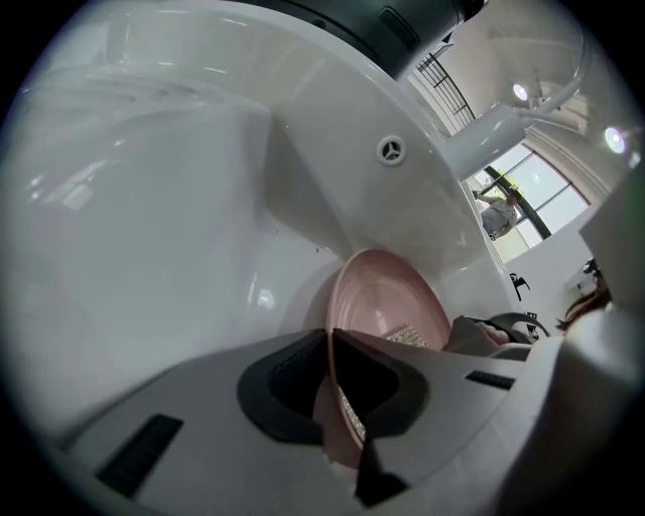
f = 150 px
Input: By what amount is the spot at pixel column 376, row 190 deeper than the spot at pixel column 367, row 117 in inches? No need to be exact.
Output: 2 in
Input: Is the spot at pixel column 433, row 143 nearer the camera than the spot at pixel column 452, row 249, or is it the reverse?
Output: the spot at pixel column 433, row 143
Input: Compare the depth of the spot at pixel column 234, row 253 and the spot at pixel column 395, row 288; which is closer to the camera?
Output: the spot at pixel column 234, row 253
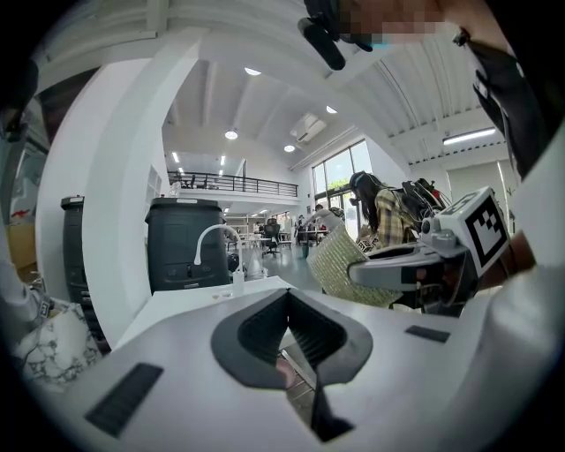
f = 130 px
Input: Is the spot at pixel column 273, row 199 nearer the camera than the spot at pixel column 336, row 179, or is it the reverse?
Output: the spot at pixel column 336, row 179
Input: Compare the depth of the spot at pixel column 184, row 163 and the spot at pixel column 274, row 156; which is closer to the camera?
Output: the spot at pixel column 184, row 163
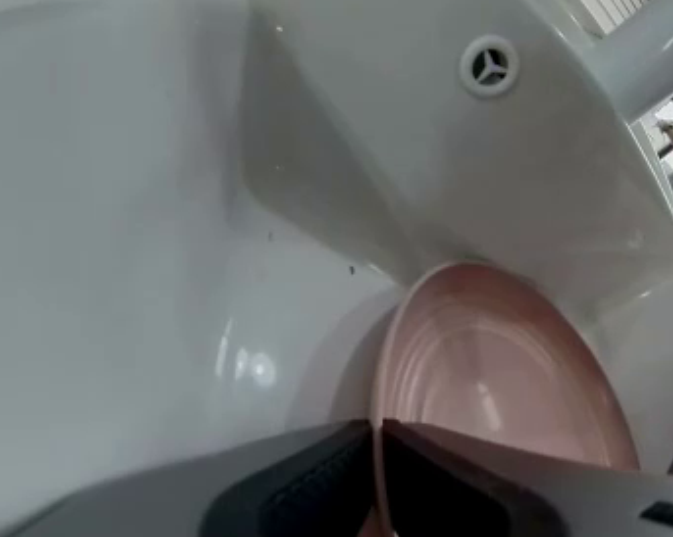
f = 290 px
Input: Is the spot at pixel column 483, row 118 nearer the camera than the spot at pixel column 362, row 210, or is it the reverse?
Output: the spot at pixel column 483, row 118
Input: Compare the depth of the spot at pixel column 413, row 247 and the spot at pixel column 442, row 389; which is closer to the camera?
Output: the spot at pixel column 442, row 389
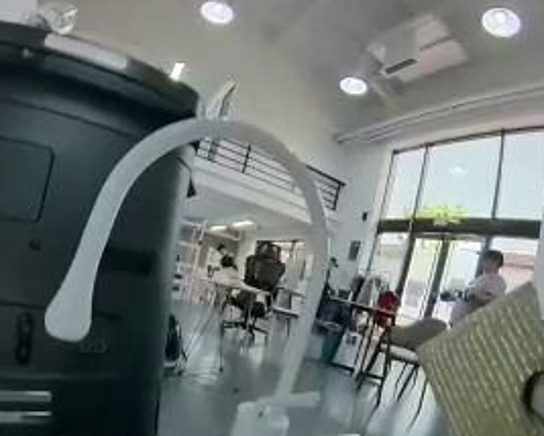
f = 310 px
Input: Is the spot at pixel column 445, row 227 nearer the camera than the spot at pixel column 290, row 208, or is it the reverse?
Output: the spot at pixel column 445, row 227
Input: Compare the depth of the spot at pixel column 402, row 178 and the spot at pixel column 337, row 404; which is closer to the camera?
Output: the spot at pixel column 337, row 404
